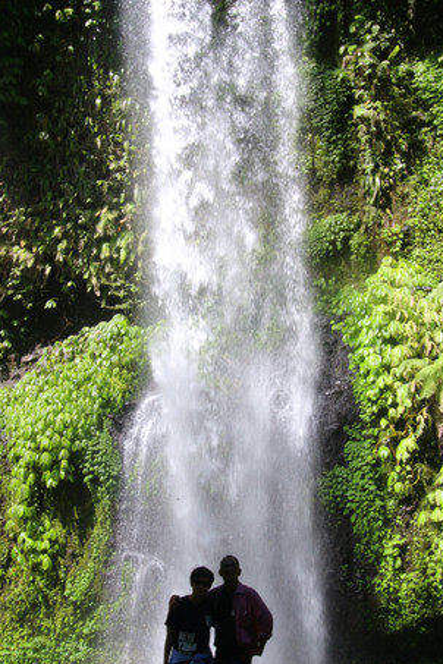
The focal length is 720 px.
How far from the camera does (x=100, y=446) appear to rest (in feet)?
29.4

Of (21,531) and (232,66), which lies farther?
(232,66)

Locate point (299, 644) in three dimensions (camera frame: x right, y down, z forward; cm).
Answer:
(85, 337, 766)

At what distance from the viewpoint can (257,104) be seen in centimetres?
1177

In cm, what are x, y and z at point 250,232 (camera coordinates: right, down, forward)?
(43, -149, 1088)

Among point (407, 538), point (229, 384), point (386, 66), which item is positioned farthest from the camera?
point (386, 66)

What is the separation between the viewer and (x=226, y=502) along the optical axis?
27.9ft

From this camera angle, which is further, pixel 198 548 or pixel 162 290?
pixel 162 290

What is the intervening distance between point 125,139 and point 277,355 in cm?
481

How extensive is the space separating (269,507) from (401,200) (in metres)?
5.04

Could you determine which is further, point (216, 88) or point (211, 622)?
point (216, 88)

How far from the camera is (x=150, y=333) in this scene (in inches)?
407

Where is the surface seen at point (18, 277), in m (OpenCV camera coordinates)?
(-3.33, -0.89, 11.80)

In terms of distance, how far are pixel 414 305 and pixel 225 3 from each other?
7.06m

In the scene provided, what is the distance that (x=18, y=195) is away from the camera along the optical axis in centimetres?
1222

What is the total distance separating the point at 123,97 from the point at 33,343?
4.37 m

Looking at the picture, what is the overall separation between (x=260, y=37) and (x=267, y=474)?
7.58 meters

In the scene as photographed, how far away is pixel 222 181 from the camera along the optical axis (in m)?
11.3

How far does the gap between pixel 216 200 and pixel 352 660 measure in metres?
6.78

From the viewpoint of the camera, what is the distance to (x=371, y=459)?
26.5 feet

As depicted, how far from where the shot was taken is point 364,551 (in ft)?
25.5

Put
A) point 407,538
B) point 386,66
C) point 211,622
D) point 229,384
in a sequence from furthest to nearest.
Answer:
1. point 386,66
2. point 229,384
3. point 407,538
4. point 211,622

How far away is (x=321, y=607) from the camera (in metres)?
7.74
